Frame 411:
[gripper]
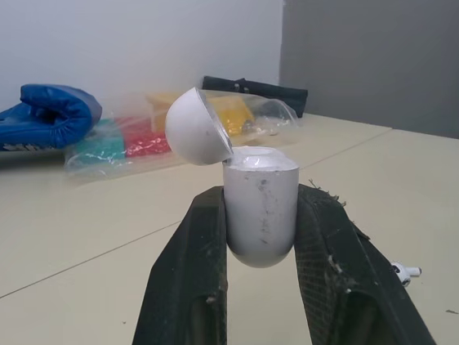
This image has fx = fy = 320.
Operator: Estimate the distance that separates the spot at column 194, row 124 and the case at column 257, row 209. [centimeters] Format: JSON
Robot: {"estimate_cm": 2.6}
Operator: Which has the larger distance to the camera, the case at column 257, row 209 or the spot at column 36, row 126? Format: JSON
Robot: {"estimate": "spot at column 36, row 126"}
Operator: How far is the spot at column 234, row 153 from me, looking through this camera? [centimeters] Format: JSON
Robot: {"estimate_cm": 8.6}
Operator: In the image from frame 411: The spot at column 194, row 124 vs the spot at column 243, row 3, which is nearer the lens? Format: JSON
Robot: {"estimate": "spot at column 194, row 124"}
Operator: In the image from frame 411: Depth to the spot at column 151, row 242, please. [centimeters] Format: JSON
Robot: {"estimate_cm": 28.3}
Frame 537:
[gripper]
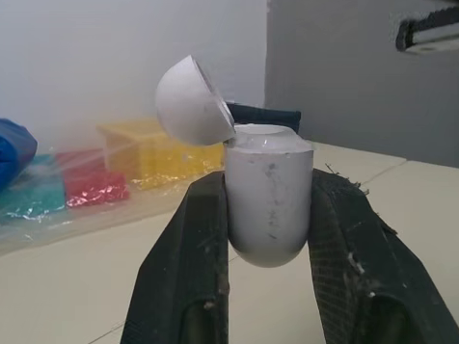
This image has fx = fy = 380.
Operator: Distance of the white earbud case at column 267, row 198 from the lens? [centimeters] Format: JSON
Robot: {"estimate_cm": 8.0}
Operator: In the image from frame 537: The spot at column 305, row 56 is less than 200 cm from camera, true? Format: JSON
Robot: {"estimate": true}
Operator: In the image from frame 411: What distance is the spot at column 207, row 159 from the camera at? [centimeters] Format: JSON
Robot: {"estimate_cm": 8.4}
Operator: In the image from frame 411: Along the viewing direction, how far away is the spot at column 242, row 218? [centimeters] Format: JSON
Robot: {"estimate_cm": 8.1}
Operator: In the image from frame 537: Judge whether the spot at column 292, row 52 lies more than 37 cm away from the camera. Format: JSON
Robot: {"estimate": true}
